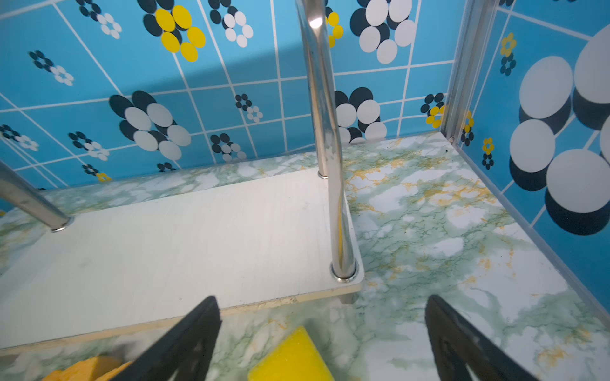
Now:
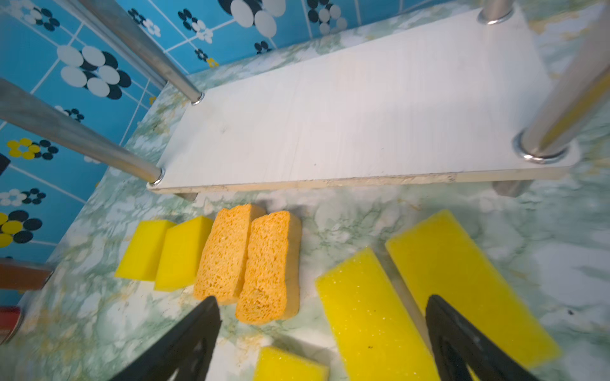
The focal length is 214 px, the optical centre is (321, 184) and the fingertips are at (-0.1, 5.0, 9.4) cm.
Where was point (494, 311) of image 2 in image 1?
out of view
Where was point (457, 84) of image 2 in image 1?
[302, 222]
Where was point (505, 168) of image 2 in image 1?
[325, 289]
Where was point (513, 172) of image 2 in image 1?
[330, 291]
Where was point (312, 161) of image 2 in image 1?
[178, 296]
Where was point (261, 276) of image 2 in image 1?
out of view
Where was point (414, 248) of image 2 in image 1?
[271, 374]
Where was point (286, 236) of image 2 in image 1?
out of view
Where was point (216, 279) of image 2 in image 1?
out of view
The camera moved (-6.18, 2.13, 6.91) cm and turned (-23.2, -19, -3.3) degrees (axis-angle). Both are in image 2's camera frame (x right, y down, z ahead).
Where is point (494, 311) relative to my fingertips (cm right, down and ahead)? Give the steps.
Same point in image 1: out of view, so can't triangulate
Estimated depth ~ 16.0 cm
Right of the camera ~ 12.9 cm
Down from the camera ~ 9.0 cm
From the fingertips = (right, down, depth) - fingertips = (12.9, 9.0, 16.0) - (-0.1, 5.0, 9.4) = (13.0, 4.0, 6.6) cm
Between the fingers? no
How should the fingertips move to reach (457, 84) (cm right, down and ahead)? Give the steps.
Same point in image 1: (302, 222)
Lens distortion: small
Without the rotation = (302, 222) rotated by (23.2, 19, 3.3) degrees = (376, 134)
Parallax in x = 376 - 457 = -81 px
Pixels from centre = 376 - 321 = 55 px
Depth = (focal length * move right - pixels from centre * move ahead) / parallax = (214 * (-6.18) - 55 * 6.91) / (-81) = (-1322.52 - 380.05) / (-81) = -1702.57 / (-81) = 21.0 cm
Right of the camera ~ 13.3 cm
Down from the camera ~ -9.2 cm
From the fingertips = (right, down, depth) - fingertips = (13.3, -9.2, 21.0) - (-0.1, 5.0, 9.4) = (13.4, -14.2, 11.6) cm
Between the fingers? no
